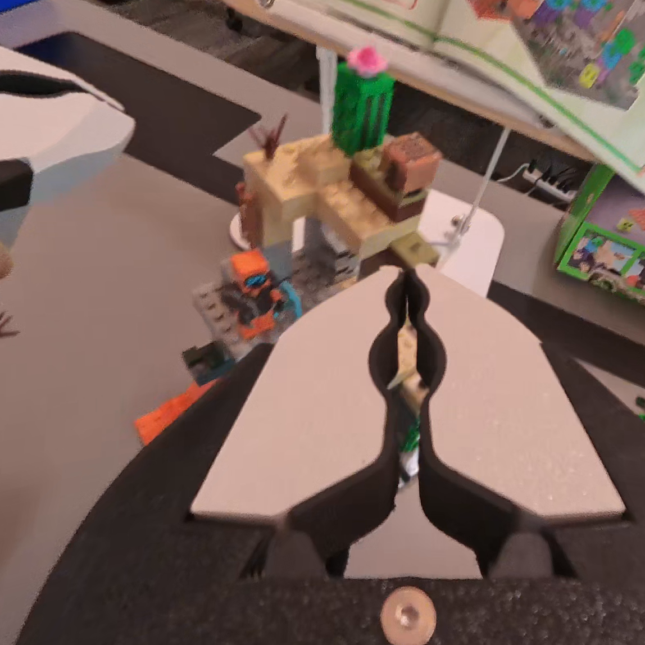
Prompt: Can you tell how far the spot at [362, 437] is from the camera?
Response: Roughly 7.6 centimeters.

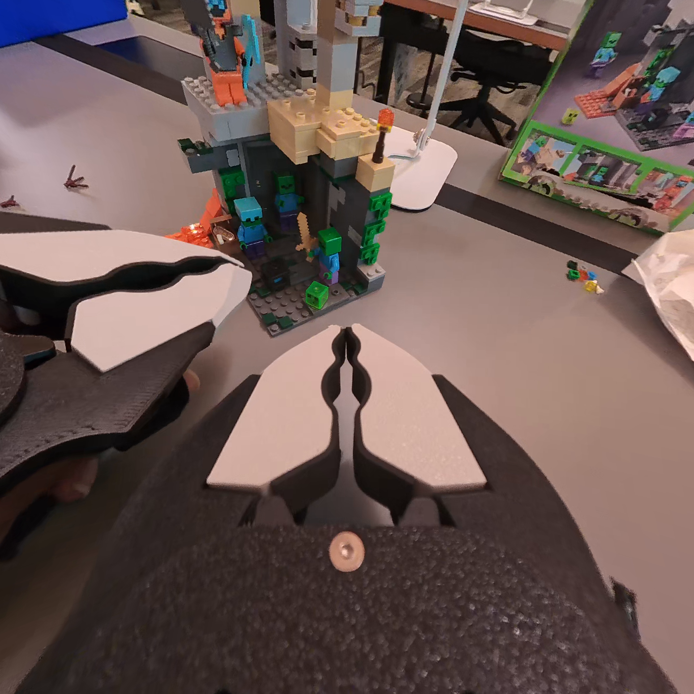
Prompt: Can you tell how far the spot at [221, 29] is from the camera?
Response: Roughly 14.2 centimeters.

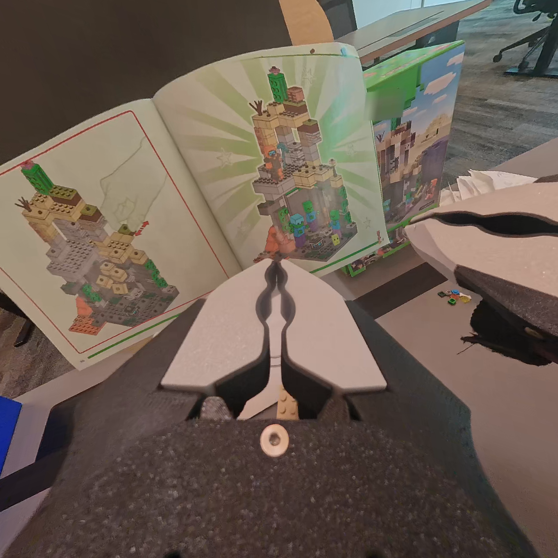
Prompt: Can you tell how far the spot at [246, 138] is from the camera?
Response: Roughly 18.3 centimeters.

